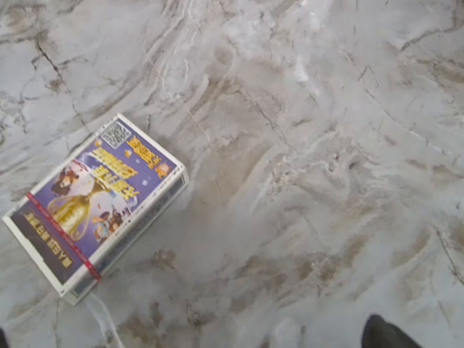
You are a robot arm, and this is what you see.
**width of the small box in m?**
about 0.06 metres

